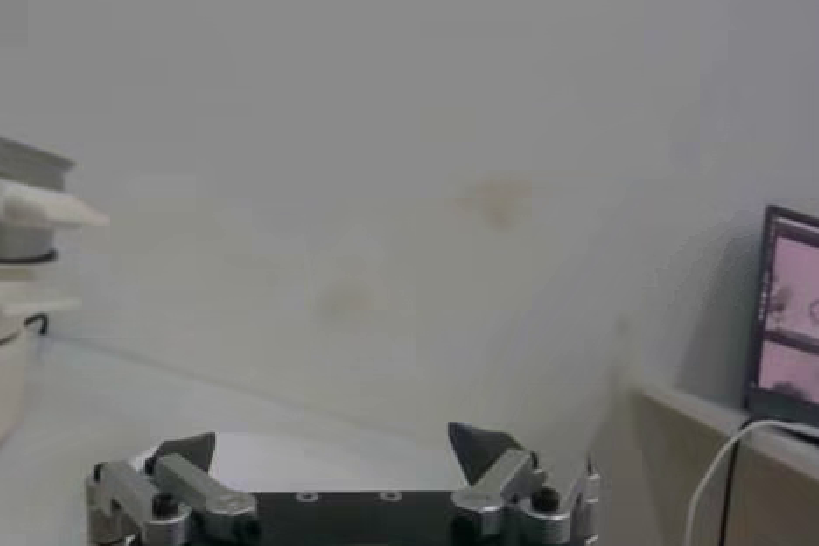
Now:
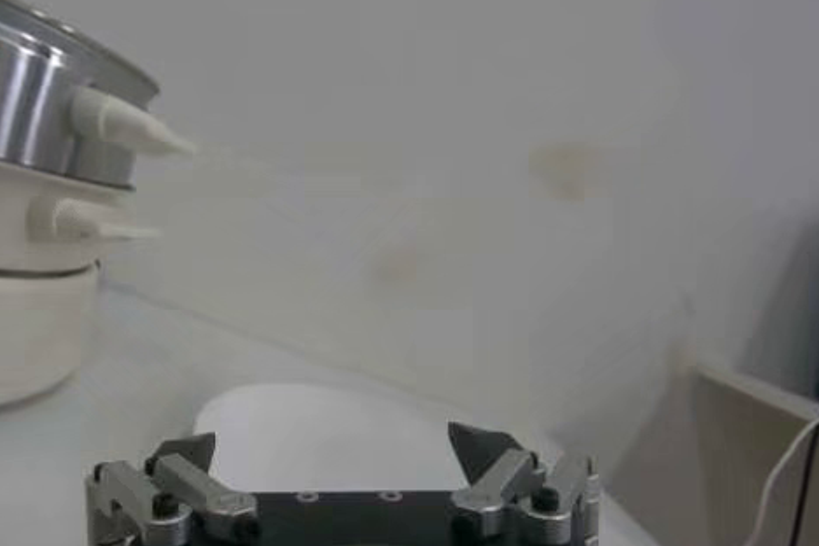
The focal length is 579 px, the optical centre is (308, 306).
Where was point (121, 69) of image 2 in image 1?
[30, 155]
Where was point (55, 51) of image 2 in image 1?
out of view
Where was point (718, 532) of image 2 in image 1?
[669, 545]
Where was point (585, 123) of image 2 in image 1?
[511, 159]
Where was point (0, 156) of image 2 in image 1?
out of view
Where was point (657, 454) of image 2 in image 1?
[605, 472]
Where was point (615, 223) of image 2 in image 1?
[547, 252]
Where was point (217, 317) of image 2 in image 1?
[169, 362]
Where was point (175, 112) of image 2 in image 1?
[118, 167]
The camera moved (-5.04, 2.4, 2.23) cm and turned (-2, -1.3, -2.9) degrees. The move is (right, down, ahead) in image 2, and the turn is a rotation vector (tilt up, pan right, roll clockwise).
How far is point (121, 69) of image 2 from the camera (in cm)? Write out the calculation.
Same point in image 1: (30, 155)
Lens distortion: small
Corrected for the turn = (30, 155) rotated by (2, 1.3, 2.9) degrees = (52, 121)
Disparity in x = 52 - 121 = -69 px
Pixels from centre = 52 - 308 = -256 px
Depth = (focal length * move right - pixels from centre * move ahead) / disparity = (579 * (-5.04) - (-256) * 2.23) / (-69) = (-2918.16 - (-570.88)) / (-69) = -2347.28 / (-69) = 34.0 cm
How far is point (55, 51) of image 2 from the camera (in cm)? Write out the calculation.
Same point in image 1: out of view, so can't triangulate
Depth ≈ 29.0 cm
